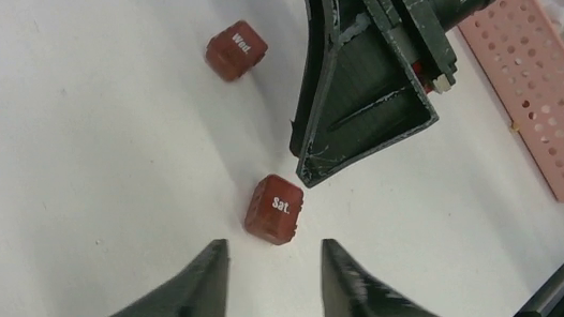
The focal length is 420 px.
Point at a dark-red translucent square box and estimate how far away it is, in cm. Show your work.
Position in the image: (275, 210)
Opposite edges: (266, 239), (285, 180)
Size in the image = √((285 - 266)² + (239 - 180)²) = 62 px
Physical size ≈ 3.9 cm
Depth = focal length × physical size / size in the image = 420 × 3.9 / 62 = 26.4 cm
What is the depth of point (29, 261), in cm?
20.3
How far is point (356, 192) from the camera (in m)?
0.322
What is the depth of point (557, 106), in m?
0.432
